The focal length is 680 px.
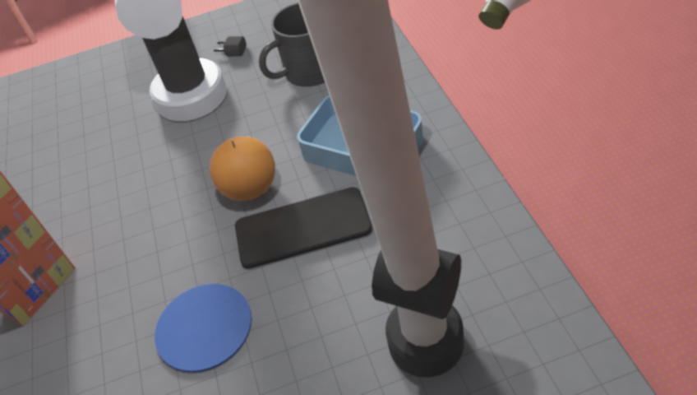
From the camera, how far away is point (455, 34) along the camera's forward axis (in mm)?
2181

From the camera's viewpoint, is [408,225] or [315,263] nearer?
[408,225]

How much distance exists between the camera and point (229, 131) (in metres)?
0.911

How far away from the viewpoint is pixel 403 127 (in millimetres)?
394

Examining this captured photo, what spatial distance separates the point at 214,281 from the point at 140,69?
17.39 inches

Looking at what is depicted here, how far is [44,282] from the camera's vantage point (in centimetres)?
75.6

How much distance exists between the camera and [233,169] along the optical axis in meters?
0.770

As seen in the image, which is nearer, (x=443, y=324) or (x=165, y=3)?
(x=443, y=324)

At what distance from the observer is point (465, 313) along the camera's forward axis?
67.4cm

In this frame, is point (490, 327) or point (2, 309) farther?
point (2, 309)

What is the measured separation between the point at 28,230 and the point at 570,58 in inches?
66.82

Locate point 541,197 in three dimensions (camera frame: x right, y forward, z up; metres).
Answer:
(0.479, 1.688, -0.001)

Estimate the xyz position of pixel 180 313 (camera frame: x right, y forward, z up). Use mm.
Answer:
(-179, 722, -123)

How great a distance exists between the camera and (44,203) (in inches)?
34.35

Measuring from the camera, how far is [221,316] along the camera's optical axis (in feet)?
2.333

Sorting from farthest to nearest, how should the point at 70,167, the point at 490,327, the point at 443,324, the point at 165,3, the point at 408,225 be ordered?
1. the point at 70,167
2. the point at 165,3
3. the point at 490,327
4. the point at 443,324
5. the point at 408,225

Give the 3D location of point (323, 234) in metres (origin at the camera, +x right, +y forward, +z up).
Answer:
(-0.028, 0.758, -0.041)

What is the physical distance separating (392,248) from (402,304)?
87 mm

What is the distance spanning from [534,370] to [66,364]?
47.1cm

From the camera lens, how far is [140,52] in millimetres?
1069

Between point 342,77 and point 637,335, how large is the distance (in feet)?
4.162

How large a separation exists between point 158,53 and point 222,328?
384 millimetres

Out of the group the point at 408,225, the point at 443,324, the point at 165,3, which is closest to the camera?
the point at 408,225
